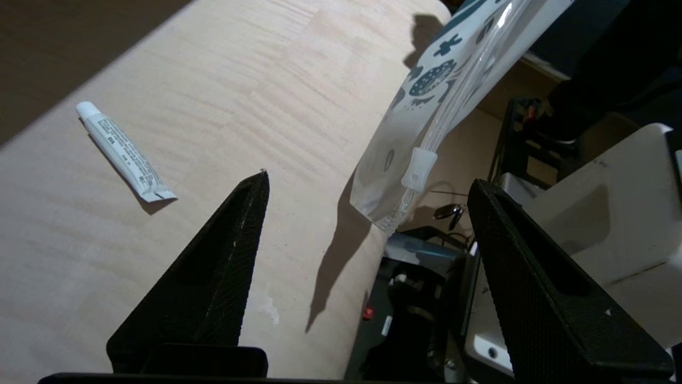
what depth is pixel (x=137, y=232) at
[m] About 0.177 metres.
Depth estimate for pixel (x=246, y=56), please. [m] Somewhere near 0.259 metres.
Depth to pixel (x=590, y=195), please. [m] Somewhere near 0.327 metres.
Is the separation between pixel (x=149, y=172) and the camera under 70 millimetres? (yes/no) no
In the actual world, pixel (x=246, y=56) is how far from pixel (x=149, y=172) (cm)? I'd say 12.3 centimetres.
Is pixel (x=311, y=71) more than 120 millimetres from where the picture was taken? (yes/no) yes
